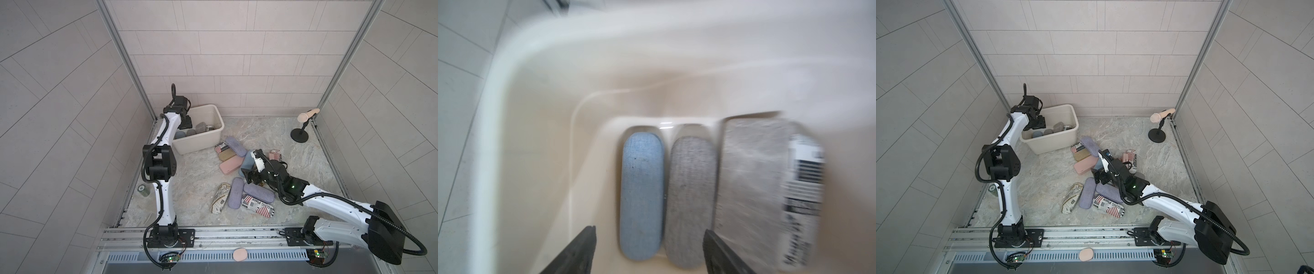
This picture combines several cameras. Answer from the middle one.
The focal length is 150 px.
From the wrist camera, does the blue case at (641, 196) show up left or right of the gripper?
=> Left.
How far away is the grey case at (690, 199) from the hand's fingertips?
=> 112 millimeters.
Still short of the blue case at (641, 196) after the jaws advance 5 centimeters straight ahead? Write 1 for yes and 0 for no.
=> 1
